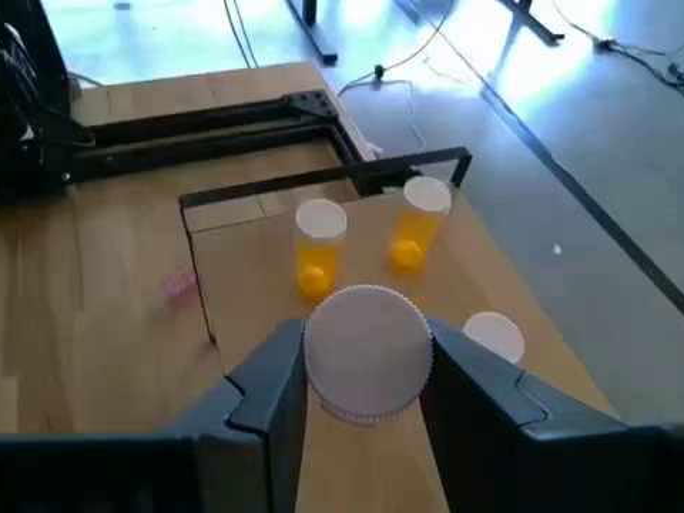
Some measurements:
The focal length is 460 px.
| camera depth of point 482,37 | 267.3 cm |
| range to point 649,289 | 164.8 cm |
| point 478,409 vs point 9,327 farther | point 9,327 |
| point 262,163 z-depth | 56.1 cm |
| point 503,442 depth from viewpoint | 6.5 cm |
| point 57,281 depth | 42.8 cm |
